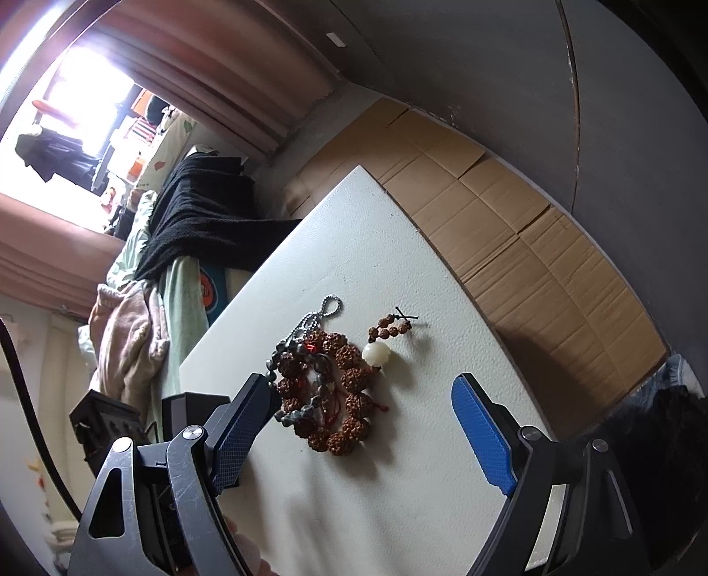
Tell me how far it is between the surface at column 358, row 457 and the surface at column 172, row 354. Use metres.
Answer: 0.468 metres
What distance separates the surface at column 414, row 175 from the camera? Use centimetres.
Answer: 76.7 centimetres
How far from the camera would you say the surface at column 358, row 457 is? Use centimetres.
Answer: 17.7 centimetres
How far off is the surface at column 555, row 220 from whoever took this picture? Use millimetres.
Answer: 495 millimetres
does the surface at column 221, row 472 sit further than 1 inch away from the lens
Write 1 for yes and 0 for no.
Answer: 1
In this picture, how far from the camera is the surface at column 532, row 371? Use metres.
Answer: 0.467 metres
